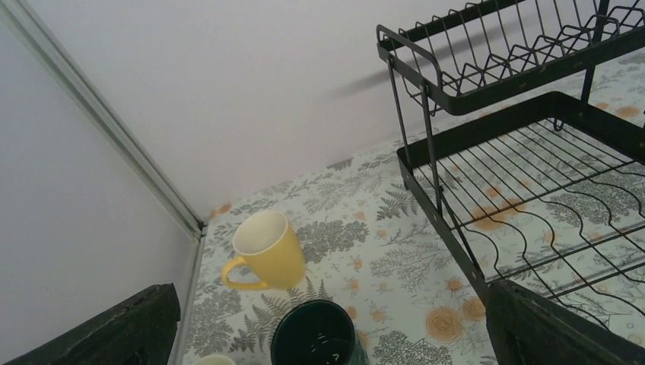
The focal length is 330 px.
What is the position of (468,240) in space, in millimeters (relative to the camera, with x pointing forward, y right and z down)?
(452, 200, 81)

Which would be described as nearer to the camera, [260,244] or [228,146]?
[260,244]

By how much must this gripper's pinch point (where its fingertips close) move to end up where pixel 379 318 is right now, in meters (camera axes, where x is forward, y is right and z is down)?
(0.314, 0.067, 0.136)

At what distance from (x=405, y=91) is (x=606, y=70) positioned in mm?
399

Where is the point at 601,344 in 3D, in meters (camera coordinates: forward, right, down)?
(0.057, 0.048, 0.029)

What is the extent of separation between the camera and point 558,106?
52.5 cm

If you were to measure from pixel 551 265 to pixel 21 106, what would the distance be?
68.8 cm

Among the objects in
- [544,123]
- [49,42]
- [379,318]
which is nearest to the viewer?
[379,318]

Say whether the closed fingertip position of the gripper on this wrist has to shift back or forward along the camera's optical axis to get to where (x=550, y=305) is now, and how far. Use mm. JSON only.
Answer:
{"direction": "back", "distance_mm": 23}

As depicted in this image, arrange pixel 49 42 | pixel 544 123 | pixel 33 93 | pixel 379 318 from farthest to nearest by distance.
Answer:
pixel 544 123, pixel 49 42, pixel 33 93, pixel 379 318

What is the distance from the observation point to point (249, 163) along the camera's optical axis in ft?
2.175

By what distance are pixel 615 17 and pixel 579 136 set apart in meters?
0.256

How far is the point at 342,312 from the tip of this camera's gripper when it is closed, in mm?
259

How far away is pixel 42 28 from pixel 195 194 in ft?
1.168

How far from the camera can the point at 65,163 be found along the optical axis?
45.2 cm

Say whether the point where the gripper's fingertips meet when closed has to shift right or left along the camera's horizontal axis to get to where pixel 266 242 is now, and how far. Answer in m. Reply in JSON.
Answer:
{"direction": "left", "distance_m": 0.085}

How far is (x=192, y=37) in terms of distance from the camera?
0.516 meters

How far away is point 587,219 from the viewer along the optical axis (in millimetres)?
418

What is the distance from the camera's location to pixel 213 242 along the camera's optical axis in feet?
2.042

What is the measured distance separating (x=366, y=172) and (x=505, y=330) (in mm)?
554

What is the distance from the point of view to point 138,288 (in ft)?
1.645

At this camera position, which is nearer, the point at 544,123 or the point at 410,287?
the point at 410,287

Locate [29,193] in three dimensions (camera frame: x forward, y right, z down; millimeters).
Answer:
(386, -350, 14)

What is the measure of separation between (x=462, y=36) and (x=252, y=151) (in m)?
0.434

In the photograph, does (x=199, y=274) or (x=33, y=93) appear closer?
(x=33, y=93)

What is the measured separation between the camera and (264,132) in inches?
24.77

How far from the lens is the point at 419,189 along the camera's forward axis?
0.469 m
